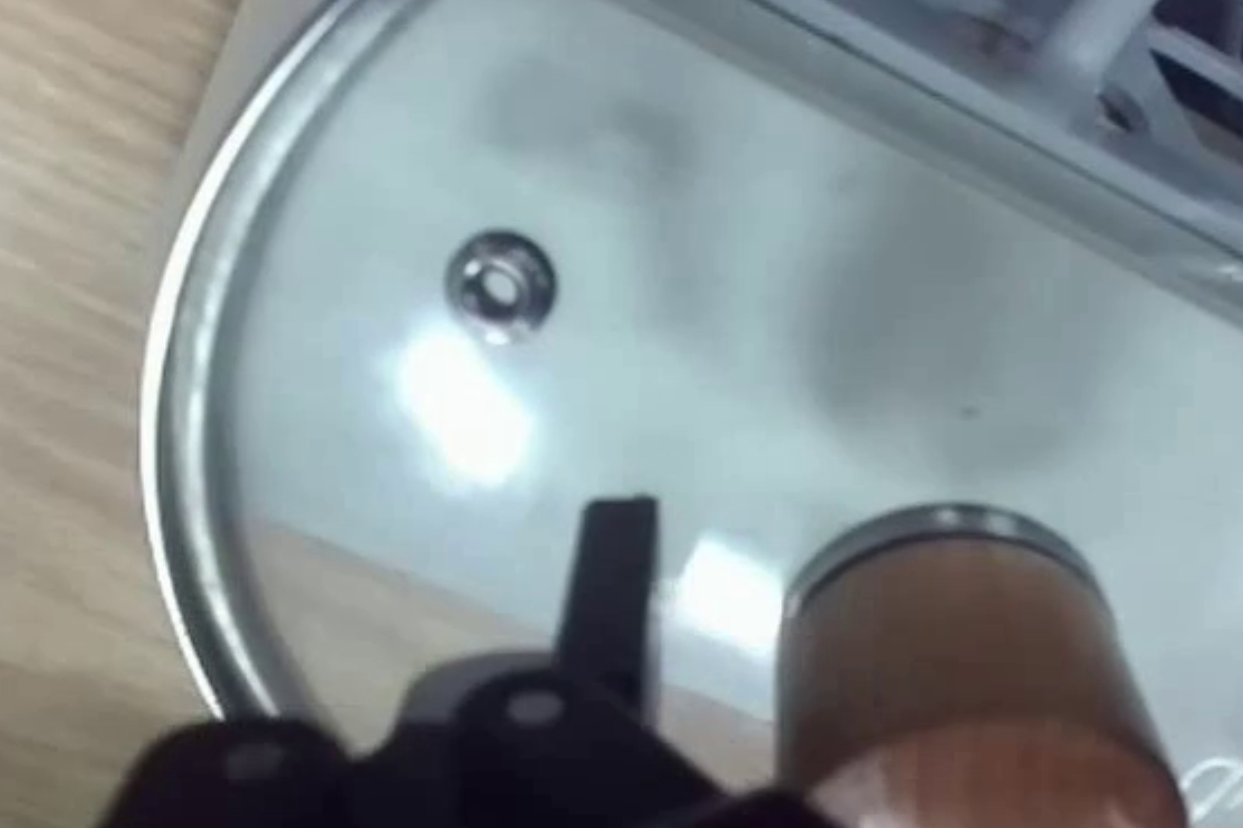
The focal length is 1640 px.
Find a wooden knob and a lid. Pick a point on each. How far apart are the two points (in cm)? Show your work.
Wooden knob: pixel (959, 710), depth ~ 14.1 cm
Lid: pixel (959, 128), depth ~ 18.9 cm
Offset across the image ~ 5.8 cm
Depth offset = 18.9 - 14.1 = 4.8 cm
Straight-line distance = sqrt(offset across the image**2 + depth offset**2) = sqrt(5.8**2 + 4.8**2) = 7.5 cm
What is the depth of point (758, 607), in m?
0.208
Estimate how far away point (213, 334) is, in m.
0.183
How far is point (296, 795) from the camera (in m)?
0.106
